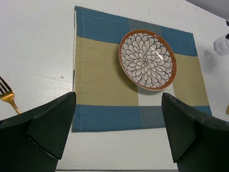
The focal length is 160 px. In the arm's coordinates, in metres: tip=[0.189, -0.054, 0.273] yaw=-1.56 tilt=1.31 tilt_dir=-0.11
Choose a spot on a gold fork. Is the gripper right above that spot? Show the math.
Gold fork: pixel (8, 96)
Going straight down, the gripper lands at: (76, 123)
Gap right in the image ≈ -0.152 m
Gap up in the image ≈ 0.048 m
Image right, in the arm's axes = (cos(yaw), sin(yaw)) = (cos(-1.56), sin(-1.56)) = (0.011, -1.000)
Image up, in the arm's axes = (-sin(yaw), cos(yaw)) = (1.000, 0.011)
Move = gap right × image right + gap up × image up = -0.152 × (0.011, -1.000) + 0.048 × (1.000, 0.011) = (0.046, 0.153) m
Goal = tip + move = (0.189, -0.054) + (0.046, 0.153) = (0.235, 0.099) m
Length of the move = √(0.046² + 0.153²) = 0.160 m
Lined up (within 0.02 m)? 0.160 ≥ 0.02, so no
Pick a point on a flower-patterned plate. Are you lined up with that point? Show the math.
Flower-patterned plate: pixel (147, 59)
Going straight down, the gripper lands at: (76, 123)
Gap right in the image ≈ 0.198 m
Gap up in the image ≈ 0.212 m
Image right, in the arm's axes = (cos(yaw), sin(yaw)) = (cos(-1.56), sin(-1.56)) = (0.011, -1.000)
Image up, in the arm's axes = (-sin(yaw), cos(yaw)) = (1.000, 0.011)
Move = gap right × image right + gap up × image up = 0.198 × (0.011, -1.000) + 0.212 × (1.000, 0.011) = (0.214, -0.196) m
Goal = tip + move = (0.189, -0.054) + (0.214, -0.196) = (0.403, -0.250) m
Length of the move = √(0.214² + (-0.196)²) = 0.290 m
Lined up (within 0.02 m)? 0.290 ≥ 0.02, so no
